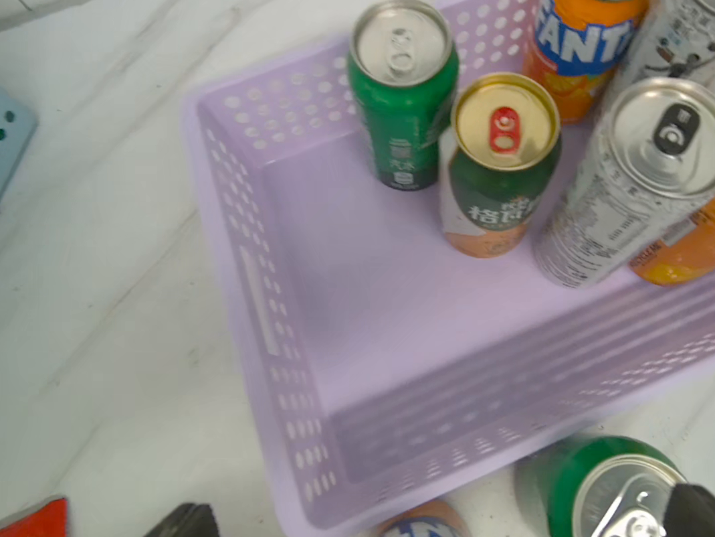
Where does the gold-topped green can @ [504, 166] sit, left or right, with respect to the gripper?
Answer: right
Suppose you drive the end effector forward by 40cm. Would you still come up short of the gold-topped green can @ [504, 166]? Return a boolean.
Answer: False
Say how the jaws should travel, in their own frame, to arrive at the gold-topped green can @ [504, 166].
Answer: 4.5cm right, 2.8cm up, 15.4cm forward
